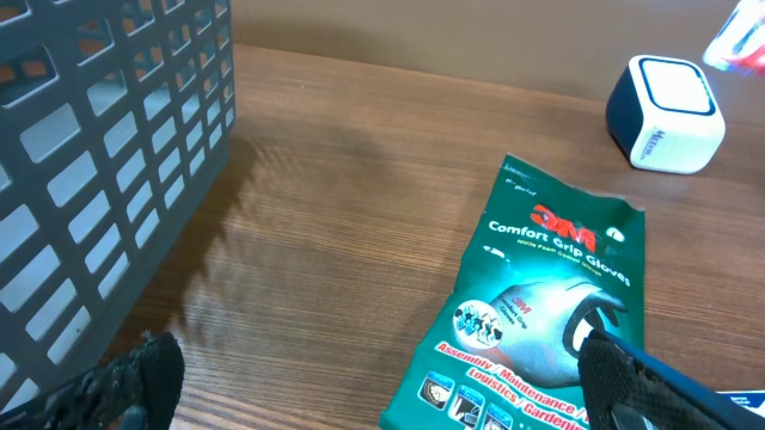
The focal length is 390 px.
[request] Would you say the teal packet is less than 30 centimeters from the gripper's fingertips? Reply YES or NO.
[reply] YES
